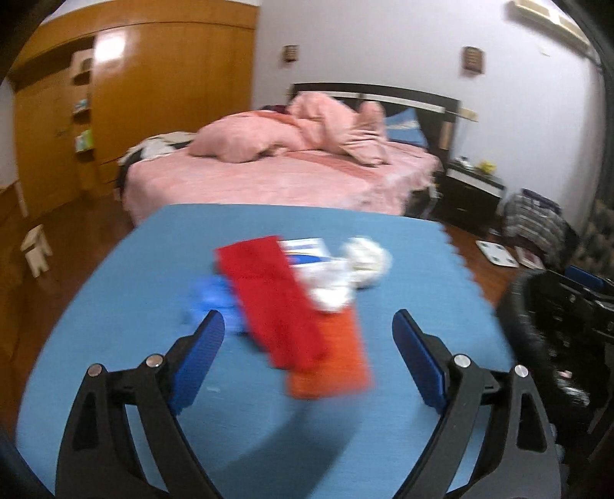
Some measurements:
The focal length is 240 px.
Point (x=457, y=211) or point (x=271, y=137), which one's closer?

Point (x=271, y=137).

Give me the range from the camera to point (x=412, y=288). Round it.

0.28m from the camera.

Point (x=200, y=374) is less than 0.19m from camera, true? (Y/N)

Y.

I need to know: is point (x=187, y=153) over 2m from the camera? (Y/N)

N.

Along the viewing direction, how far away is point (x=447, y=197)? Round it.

The camera is 1.57m from point (x=447, y=197).

